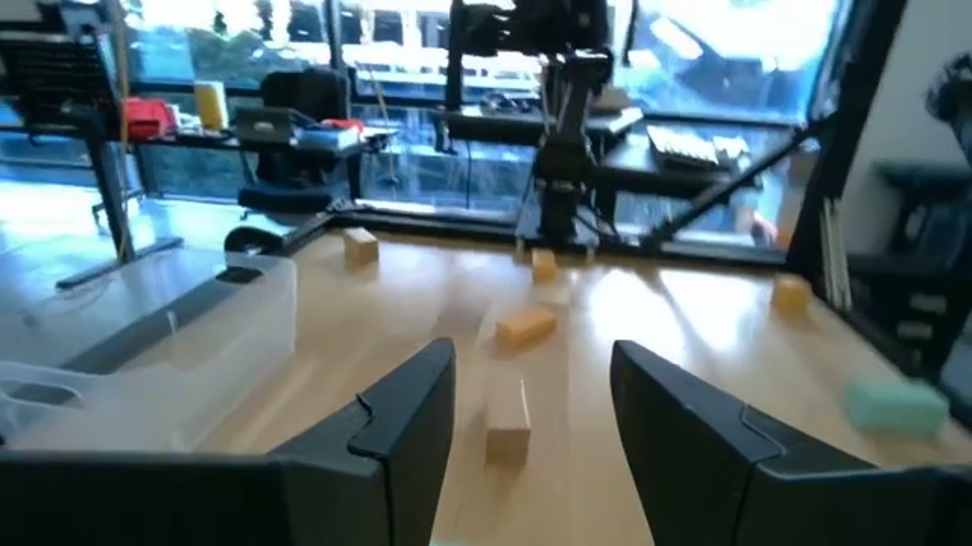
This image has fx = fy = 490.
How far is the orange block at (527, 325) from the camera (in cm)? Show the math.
Physical span ~ 7.1 cm
Endpoints: (496, 339), (555, 314)
Span in the image = sqrt((555 - 496)**2 + (339 - 314)**2) = 64 px
Distance from the camera = focal length * physical span / span in the image = 490 * 7.1 / 64 = 54.4 cm
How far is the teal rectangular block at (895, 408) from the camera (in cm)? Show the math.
Physical span ~ 4.3 cm
Endpoints: (893, 431), (898, 380)
Span in the image = sqrt((898 - 893)**2 + (431 - 380)**2) = 51 px
Distance from the camera = focal length * physical span / span in the image = 490 * 4.3 / 51 = 41.3 cm
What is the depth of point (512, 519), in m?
0.295
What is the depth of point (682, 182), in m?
1.038
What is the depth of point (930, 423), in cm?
39.5
